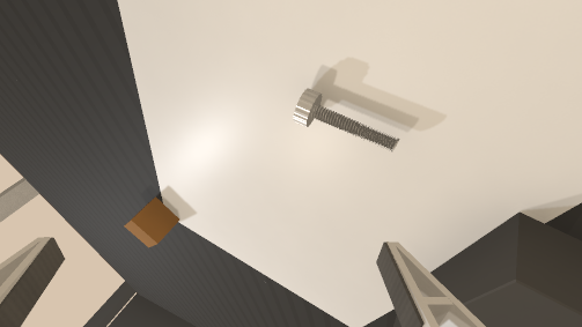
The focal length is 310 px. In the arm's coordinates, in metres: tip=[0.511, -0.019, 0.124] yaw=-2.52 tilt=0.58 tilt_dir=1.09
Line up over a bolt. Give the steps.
Bolt: at (312, 110)
Going straight down, the gripper lands at: (344, 88)
Gap right in the picture ≈ -0.011 m
Gap up in the picture ≈ -0.010 m
Picture right, in the arm's axes = (cos(yaw), sin(yaw)) = (cos(-2.52), sin(-2.52)) = (-0.813, -0.582)
Picture up, in the arm's axes = (-sin(yaw), cos(yaw)) = (0.582, -0.813)
Move = gap right · picture right + gap up · picture up = -0.011 · (-0.813, -0.582) + (-0.010) · (0.582, -0.813) = (0.003, 0.015) m
New position = tip + move = (0.511, -0.019) + (0.003, 0.015) = (0.514, -0.004) m
Distance to move = √(0.003² + 0.015²) = 0.015 m
Lined up before moving (within 0.02 m)? 0.015 < 0.02, so yes
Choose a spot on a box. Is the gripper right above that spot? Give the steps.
Box: at (552, 309)
Going straight down, the gripper lands at: (344, 88)
Gap right in the picture ≈ 0.125 m
Gap up in the picture ≈ -0.042 m
Picture right, in the arm's axes = (cos(yaw), sin(yaw)) = (cos(-2.52), sin(-2.52)) = (-0.813, -0.582)
Picture up, in the arm's axes = (-sin(yaw), cos(yaw)) = (0.582, -0.813)
Move = gap right · picture right + gap up · picture up = 0.125 · (-0.813, -0.582) + (-0.042) · (0.582, -0.813) = (-0.126, -0.039) m
New position = tip + move = (0.511, -0.019) + (-0.126, -0.039) = (0.385, -0.058) m
Distance to move = √((-0.126)² + (-0.039)²) = 0.132 m
Lined up (within 0.02 m)? 0.132 ≥ 0.02, so no
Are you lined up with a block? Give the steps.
Block: at (152, 223)
Going straight down, the gripper lands at: (344, 88)
Gap right in the picture ≈ -0.183 m
Gap up in the picture ≈ -0.229 m
Picture right, in the arm's axes = (cos(yaw), sin(yaw)) = (cos(-2.52), sin(-2.52)) = (-0.813, -0.582)
Picture up, in the arm's axes = (-sin(yaw), cos(yaw)) = (0.582, -0.813)
Move = gap right · picture right + gap up · picture up = -0.183 · (-0.813, -0.582) + (-0.229) · (0.582, -0.813) = (0.016, 0.293) m
New position = tip + move = (0.511, -0.019) + (0.016, 0.293) = (0.527, 0.274) m
Distance to move = √(0.016² + 0.293²) = 0.293 m
Lined up (within 0.02 m)? 0.293 ≥ 0.02, so no
